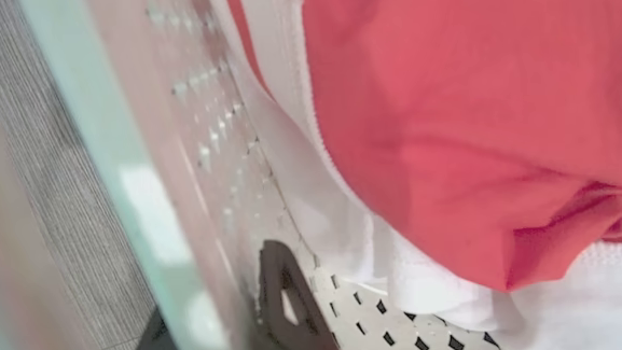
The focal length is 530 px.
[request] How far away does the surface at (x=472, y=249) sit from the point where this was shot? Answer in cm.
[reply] The camera is separated from the surface at (x=472, y=249) by 13.6 centimetres.
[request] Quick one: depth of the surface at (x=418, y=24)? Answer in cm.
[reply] The surface at (x=418, y=24) has a depth from the camera of 10.8 centimetres.
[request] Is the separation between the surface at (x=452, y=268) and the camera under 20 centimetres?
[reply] yes
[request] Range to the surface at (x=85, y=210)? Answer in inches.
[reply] Seen from the camera, the surface at (x=85, y=210) lies at a depth of 15.5 inches.
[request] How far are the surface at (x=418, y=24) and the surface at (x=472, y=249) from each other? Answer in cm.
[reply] A string stretched from the surface at (x=418, y=24) to the surface at (x=472, y=249) would measure 5.9 centimetres.
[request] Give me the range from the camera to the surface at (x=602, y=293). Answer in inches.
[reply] From the viewpoint of this photo, the surface at (x=602, y=293) is 5.9 inches away.
